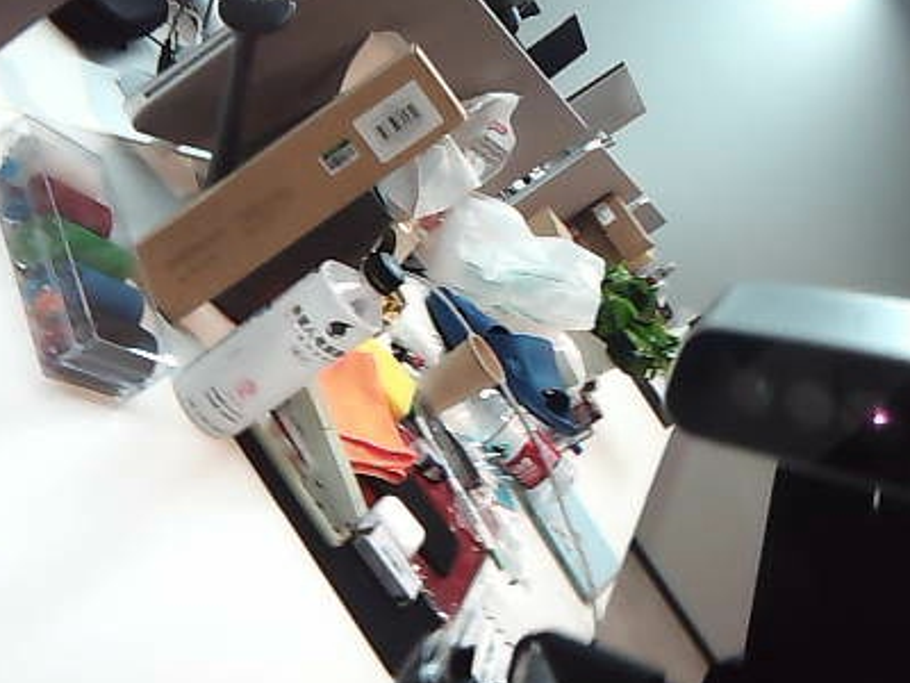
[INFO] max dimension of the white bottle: 7.7 inches
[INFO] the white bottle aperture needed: 2.3 inches
